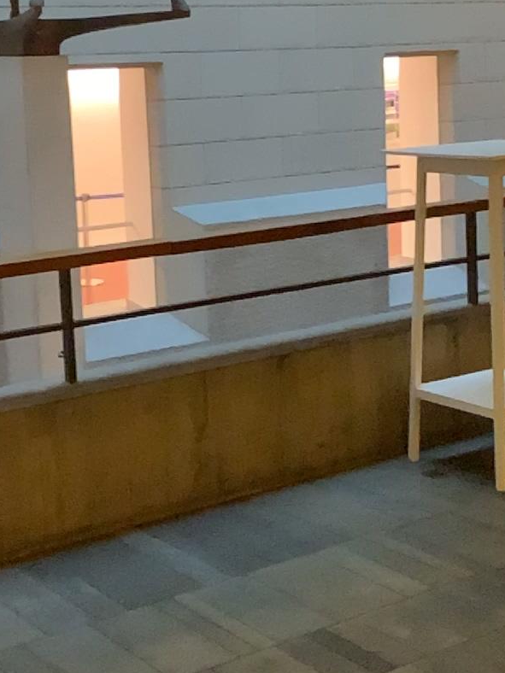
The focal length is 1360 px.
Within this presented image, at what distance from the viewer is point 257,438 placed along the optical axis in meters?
4.91

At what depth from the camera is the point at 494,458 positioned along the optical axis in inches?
186

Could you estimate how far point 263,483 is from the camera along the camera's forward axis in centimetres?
495

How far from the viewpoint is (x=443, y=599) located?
388 cm

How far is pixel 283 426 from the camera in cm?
496
